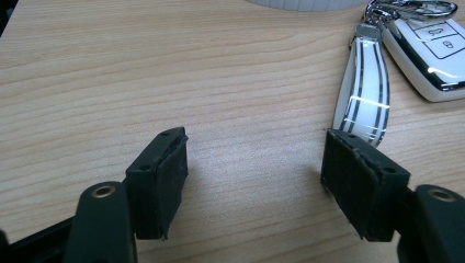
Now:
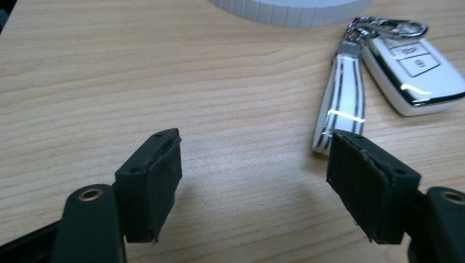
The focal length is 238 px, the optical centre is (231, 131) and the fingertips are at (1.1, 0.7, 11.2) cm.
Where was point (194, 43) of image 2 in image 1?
[204, 29]
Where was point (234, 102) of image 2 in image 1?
[246, 89]
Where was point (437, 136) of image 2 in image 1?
out of view
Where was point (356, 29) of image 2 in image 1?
[376, 10]
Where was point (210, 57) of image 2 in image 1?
[220, 44]
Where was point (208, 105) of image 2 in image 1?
[220, 93]
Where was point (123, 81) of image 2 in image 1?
[131, 70]
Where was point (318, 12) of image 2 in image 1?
out of view
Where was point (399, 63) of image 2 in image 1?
[425, 45]
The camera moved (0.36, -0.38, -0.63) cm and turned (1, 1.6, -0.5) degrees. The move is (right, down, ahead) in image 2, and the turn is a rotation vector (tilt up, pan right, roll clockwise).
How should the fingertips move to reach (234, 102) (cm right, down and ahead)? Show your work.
In image 1: (246, 89)
Lens distortion: small
Without the rotation = (246, 89) rotated by (-1, -1.6, 0.5) degrees = (240, 93)
Shift in y = 93 - 102 = -9 px, too small to triangulate
Depth ≈ 13.8 cm
Right of the camera = (x - centre x) × depth / focal length = (234 - 231) × 13.8 / 238 = 0.2 cm
Down from the camera = (y - centre y) × depth / focal length = (102 - 131) × 13.8 / 238 = -1.7 cm
Offset = (right, down, depth) - fingertips = (0.2, -1.7, 13.8) - (1.1, 0.7, 11.2) = (-0.9, -2.4, 2.6) cm
Is that point where the fingertips would close? no
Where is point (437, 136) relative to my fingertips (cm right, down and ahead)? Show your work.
In image 1: out of view, so can't triangulate
Depth ≈ 13.0 cm
Right of the camera ≈ 11.4 cm
Down from the camera ≈ 0.3 cm
Offset = (right, down, depth) - fingertips = (11.4, 0.3, 13.0) - (1.1, 0.7, 11.2) = (10.3, -0.4, 1.8) cm
Is that point where the fingertips would close? no
